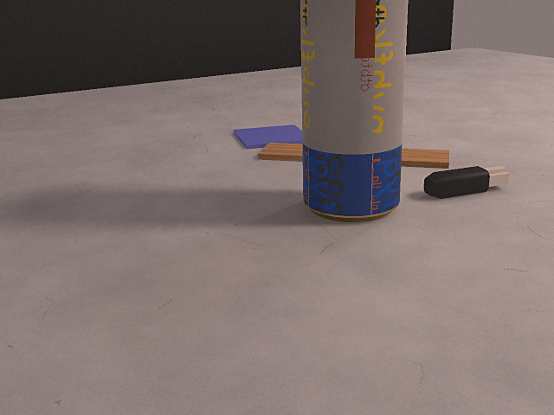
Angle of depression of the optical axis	21 deg
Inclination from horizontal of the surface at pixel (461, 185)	89 deg
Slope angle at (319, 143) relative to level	90 deg
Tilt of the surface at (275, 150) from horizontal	0 deg
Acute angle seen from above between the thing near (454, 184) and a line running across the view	19 deg
